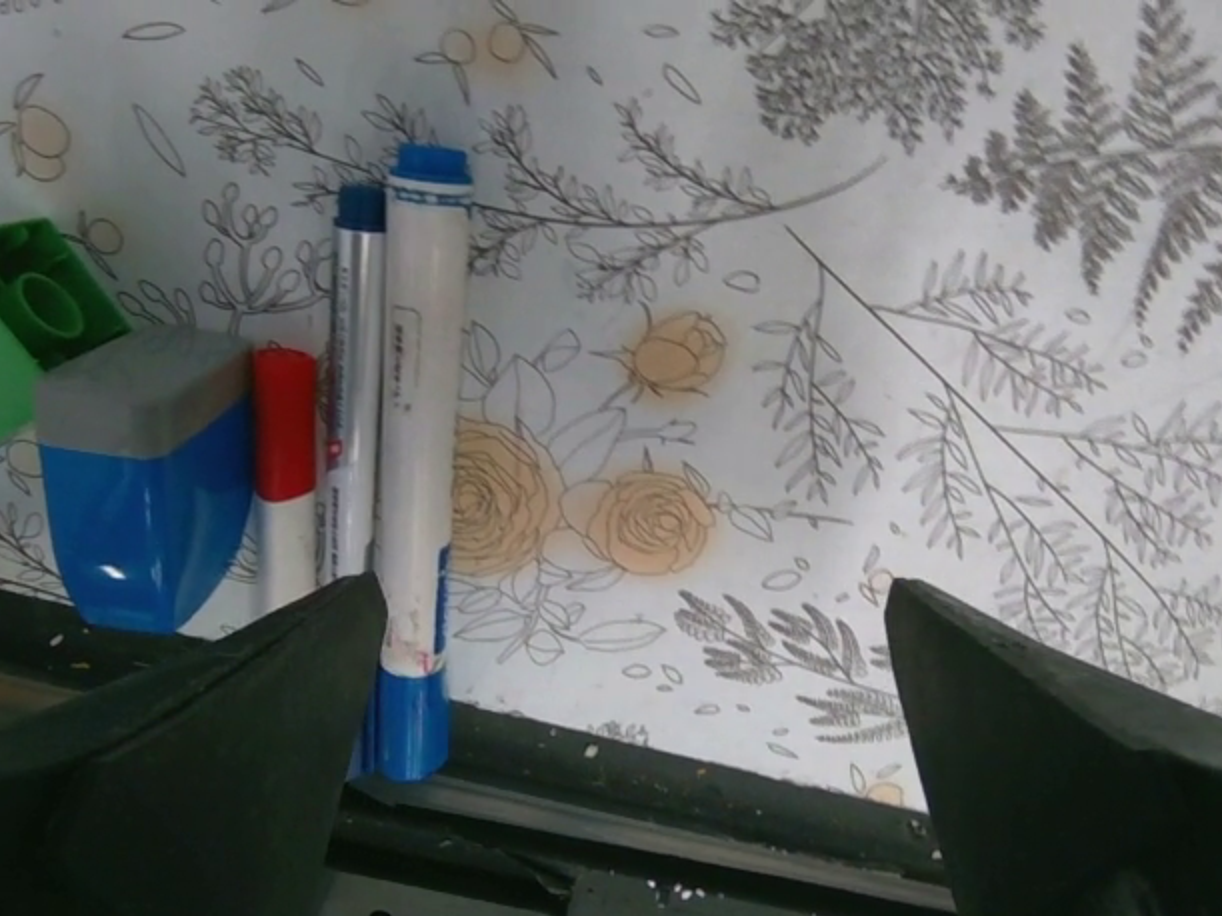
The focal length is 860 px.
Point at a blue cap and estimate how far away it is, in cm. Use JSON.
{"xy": [437, 165], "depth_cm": 15.4}
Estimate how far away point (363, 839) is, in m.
0.23
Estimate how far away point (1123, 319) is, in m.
0.18
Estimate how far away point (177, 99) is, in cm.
16.0
